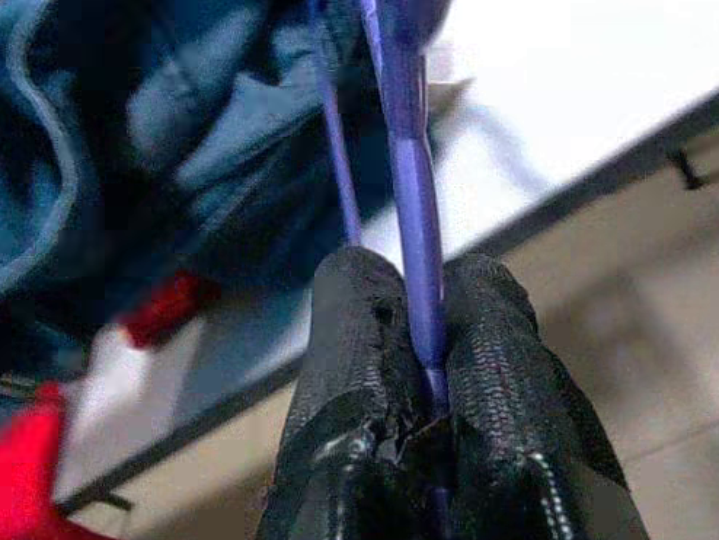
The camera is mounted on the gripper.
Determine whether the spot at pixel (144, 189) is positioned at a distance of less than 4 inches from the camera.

No

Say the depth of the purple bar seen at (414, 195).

Roughly 2.9 inches

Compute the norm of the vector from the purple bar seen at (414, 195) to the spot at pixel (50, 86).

Roughly 6.7 inches

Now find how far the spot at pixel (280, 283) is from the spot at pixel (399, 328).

Roughly 9.8 inches

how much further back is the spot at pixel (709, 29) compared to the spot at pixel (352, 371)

Roughly 6.5 inches

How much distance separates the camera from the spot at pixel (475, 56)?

Roughly 13.4 inches

